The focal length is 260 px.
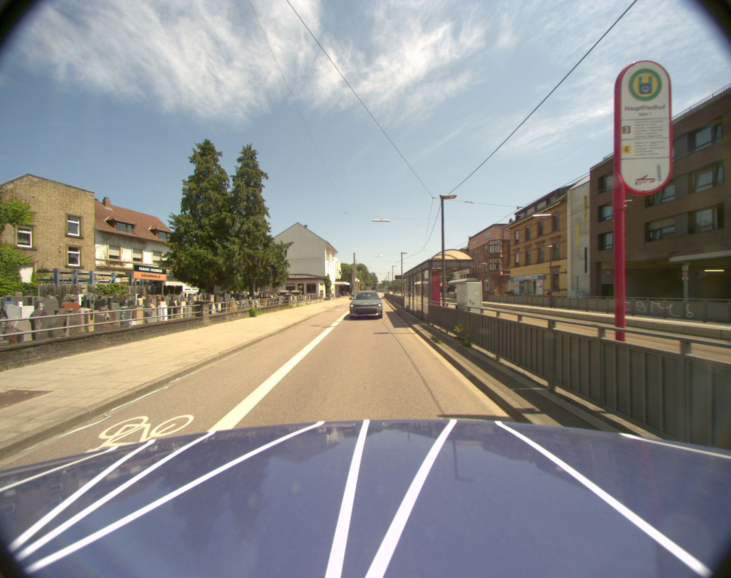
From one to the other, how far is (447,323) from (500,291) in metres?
48.1

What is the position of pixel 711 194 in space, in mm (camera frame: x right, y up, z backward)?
(23391, 6557, -17410)

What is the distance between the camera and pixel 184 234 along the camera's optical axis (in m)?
23.4

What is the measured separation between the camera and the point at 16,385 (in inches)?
174

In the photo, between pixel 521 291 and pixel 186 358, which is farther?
pixel 521 291

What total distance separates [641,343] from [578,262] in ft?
87.9

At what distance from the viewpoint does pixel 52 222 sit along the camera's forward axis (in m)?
24.4

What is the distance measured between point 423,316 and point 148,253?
122ft

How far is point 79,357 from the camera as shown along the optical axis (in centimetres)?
590

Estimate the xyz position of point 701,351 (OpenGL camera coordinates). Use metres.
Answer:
(9.34, -1.65, -7.16)

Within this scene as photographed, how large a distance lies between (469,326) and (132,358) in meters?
8.07

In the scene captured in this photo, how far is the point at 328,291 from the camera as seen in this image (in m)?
45.6

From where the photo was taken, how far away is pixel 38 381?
15.1 feet

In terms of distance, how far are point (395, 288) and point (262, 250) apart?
15.2 m

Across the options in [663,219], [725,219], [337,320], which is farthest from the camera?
[663,219]

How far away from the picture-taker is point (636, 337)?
9.39 m

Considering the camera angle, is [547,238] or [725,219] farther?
[547,238]

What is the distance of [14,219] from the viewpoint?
72.4 ft

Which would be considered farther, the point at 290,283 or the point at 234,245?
the point at 290,283

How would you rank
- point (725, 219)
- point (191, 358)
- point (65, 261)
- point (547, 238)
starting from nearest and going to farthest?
1. point (191, 358)
2. point (725, 219)
3. point (65, 261)
4. point (547, 238)

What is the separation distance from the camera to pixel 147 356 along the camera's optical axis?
20.8 ft

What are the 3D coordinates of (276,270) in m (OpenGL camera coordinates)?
(-9.61, 2.26, -27.16)

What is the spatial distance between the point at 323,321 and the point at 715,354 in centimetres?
1414
